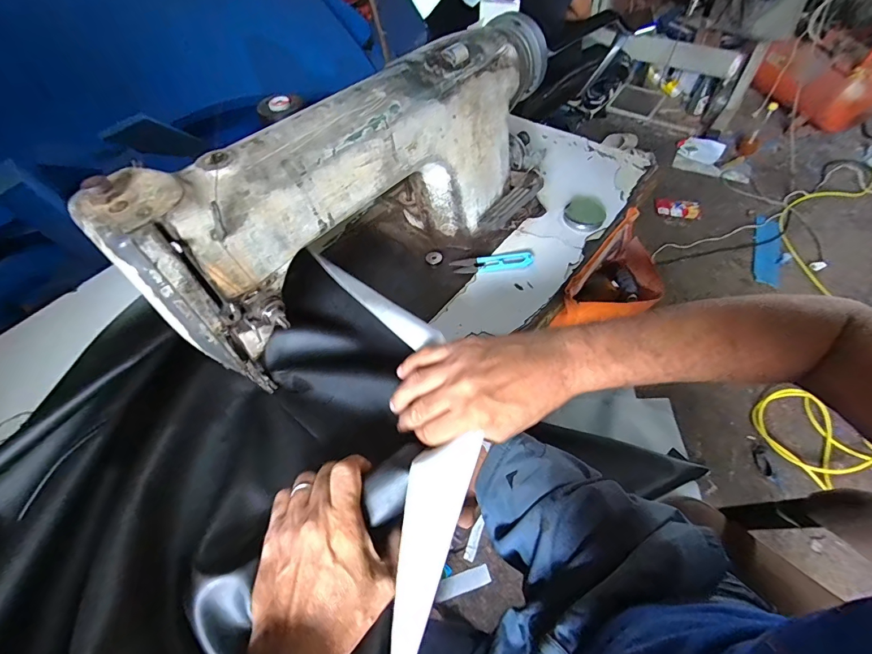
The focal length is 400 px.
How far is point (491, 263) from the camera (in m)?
0.51
